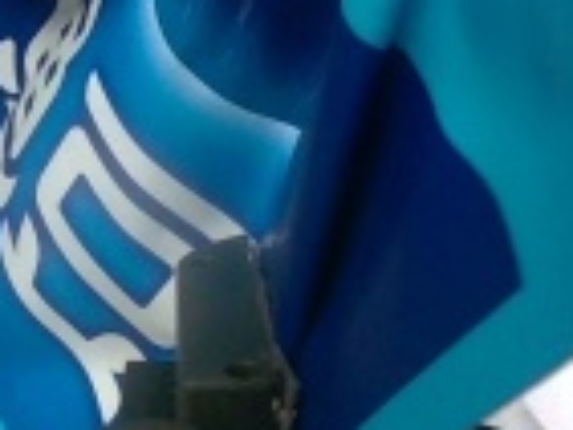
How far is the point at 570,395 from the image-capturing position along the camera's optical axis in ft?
1.092

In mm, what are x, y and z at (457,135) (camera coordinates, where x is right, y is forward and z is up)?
(11, 60, 5)

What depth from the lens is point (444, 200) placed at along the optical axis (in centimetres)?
6.2

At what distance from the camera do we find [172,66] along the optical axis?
0.105 m

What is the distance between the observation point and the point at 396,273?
67 millimetres

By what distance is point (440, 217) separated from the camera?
62 mm

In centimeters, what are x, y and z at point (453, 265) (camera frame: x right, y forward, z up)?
(1.1, 6.1, -0.3)

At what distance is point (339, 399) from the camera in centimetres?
7.4

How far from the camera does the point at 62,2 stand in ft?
0.434

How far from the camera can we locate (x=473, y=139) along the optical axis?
0.059 metres

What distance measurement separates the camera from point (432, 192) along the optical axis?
0.063 metres
